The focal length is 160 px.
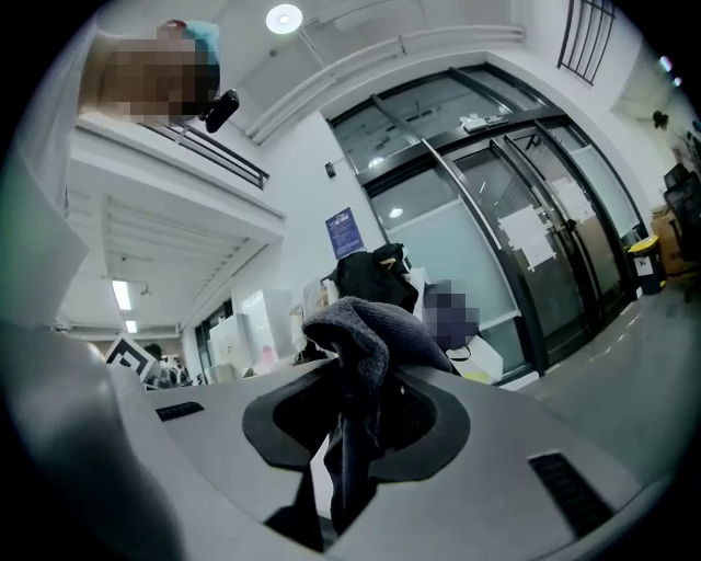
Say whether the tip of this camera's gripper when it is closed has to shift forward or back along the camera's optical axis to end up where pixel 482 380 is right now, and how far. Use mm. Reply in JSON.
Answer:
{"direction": "forward", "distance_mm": 567}

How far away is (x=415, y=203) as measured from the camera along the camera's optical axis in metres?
1.699

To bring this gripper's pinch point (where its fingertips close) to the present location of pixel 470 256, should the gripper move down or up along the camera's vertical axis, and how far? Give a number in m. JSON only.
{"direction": "up", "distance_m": 0.260}

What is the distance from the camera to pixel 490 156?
131.9 centimetres

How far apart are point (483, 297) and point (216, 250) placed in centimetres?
328.6

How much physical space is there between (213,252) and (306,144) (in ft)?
6.869

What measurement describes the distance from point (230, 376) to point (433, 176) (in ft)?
10.606

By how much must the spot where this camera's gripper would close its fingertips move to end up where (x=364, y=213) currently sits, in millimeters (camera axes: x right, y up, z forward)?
(58, 658, 1350)

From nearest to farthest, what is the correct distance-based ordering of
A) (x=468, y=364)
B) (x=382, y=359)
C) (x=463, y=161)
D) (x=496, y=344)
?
(x=382, y=359), (x=468, y=364), (x=496, y=344), (x=463, y=161)

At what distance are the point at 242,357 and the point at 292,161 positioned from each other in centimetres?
258.4

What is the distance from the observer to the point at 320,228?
64.35 inches

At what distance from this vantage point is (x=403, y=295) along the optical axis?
83.6 centimetres

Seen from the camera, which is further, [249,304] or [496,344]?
[249,304]

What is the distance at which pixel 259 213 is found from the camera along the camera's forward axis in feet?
5.329

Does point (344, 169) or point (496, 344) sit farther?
point (344, 169)

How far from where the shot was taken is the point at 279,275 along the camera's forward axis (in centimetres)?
181.6

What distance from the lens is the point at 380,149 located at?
1.972 meters

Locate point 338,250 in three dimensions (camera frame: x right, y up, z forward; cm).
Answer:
(-18.0, 26.5, 150.6)

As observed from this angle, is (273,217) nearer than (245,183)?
No

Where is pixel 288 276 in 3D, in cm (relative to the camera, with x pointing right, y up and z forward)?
(-77.1, 2.7, 174.6)

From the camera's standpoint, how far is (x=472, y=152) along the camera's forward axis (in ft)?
4.516

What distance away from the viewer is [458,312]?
807 millimetres

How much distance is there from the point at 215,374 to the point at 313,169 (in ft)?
8.799

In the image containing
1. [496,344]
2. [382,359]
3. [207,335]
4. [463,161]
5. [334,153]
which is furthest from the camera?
[207,335]

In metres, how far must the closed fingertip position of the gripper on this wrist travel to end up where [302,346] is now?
1.323

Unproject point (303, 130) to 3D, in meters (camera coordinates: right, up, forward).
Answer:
(-0.888, 2.409, 2.088)

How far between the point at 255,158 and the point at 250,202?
1551mm
